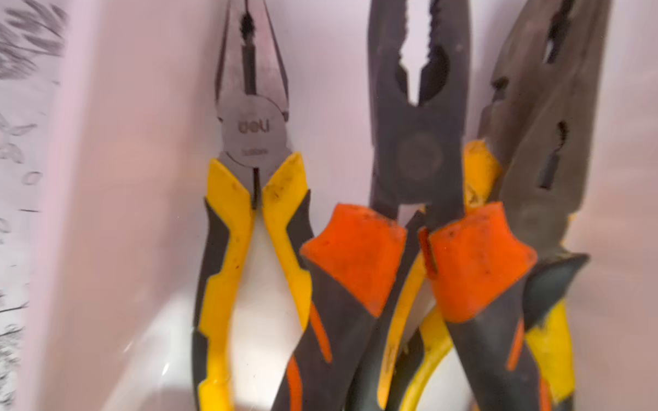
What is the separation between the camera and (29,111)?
12.6 cm

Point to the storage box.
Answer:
(125, 153)

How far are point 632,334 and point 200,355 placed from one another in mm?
141

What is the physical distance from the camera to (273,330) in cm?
13.3

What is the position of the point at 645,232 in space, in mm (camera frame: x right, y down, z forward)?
(105, 10, 133)

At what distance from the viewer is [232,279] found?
116 millimetres

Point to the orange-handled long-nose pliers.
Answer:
(415,153)

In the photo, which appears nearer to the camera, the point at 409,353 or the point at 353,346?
the point at 353,346

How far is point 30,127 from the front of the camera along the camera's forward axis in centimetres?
12.6

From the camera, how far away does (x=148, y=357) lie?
0.130m

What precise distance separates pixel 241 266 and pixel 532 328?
93mm

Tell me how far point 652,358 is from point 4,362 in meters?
0.225

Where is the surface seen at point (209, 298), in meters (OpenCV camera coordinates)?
(-0.040, 0.029, 0.115)

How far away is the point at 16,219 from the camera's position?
125 millimetres

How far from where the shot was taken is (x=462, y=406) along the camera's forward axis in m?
0.144

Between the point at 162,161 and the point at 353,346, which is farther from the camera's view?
the point at 162,161

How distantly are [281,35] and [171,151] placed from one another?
0.175ft

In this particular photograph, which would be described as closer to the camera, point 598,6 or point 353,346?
point 353,346

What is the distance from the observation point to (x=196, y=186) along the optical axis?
13.2 cm
